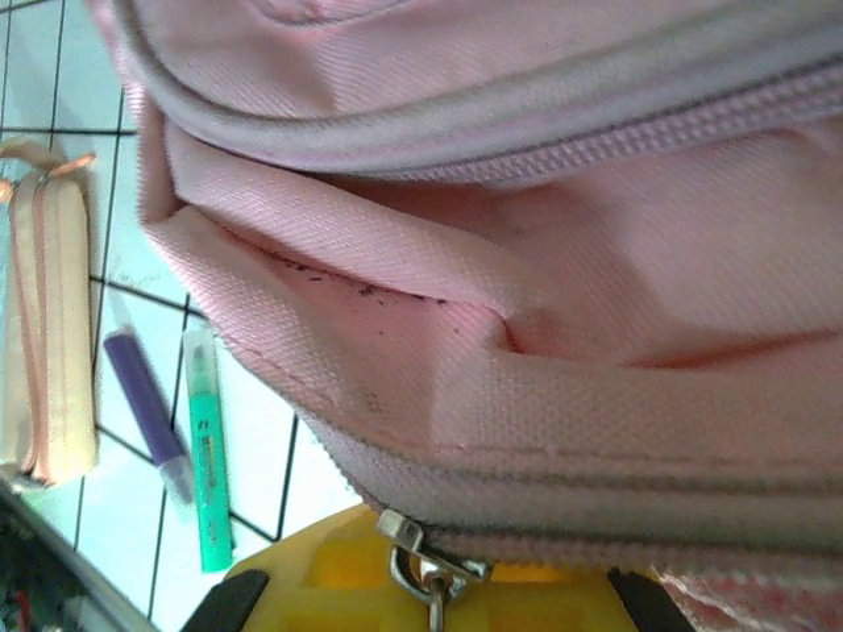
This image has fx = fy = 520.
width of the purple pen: 1.8 cm
